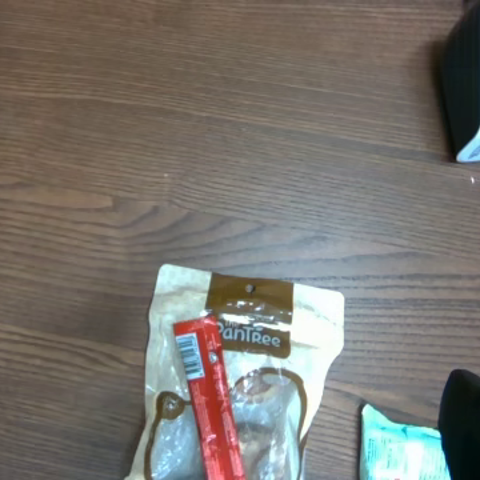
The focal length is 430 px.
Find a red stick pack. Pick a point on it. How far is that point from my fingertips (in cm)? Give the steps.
Where the fingertips would meet: pixel (202, 394), depth ≈ 9.5 cm
Red stick pack: pixel (198, 334), depth ≈ 32.5 cm
Ahead = object depth − fingertip depth = 32.5 − 9.5 = 23.0 cm
Right of the fingertips ≈ -0.6 cm
Down from the fingertips ≈ 3.6 cm
Straight-line distance = √(ahead² + right² + down²) = √(23.0² + (-0.6)² + 3.6²) = 23.3 cm
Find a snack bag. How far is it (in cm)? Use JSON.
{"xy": [280, 318], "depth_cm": 34.1}
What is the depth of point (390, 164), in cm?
38.5
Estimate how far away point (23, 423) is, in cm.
34.3
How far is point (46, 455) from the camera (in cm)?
33.9
